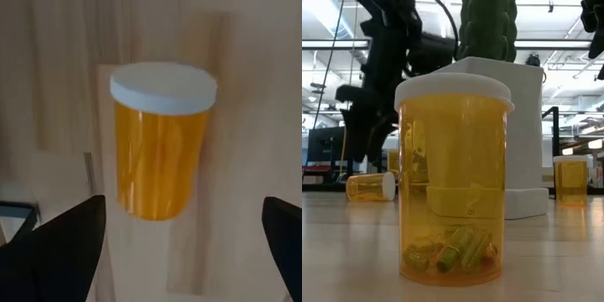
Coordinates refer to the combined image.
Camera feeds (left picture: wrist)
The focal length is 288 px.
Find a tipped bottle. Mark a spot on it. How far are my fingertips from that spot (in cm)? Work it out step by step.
Where the fingertips would meet: at (190, 212), depth ≈ 11.0 cm
Tipped bottle: at (159, 142), depth ≈ 11.3 cm
Ahead = object depth - fingertip depth = 11.3 - 11.0 = 0.3 cm
Right of the fingertips ≈ -1.2 cm
Down from the fingertips ≈ -2.7 cm
Distance = sqrt(ahead^2 + right^2 + down^2) = sqrt(0.3^2 + (-1.2)^2 + (-2.7)^2) = 3.0 cm
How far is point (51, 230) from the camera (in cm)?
7.4
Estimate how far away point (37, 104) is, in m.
0.15
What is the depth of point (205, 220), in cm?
19.0
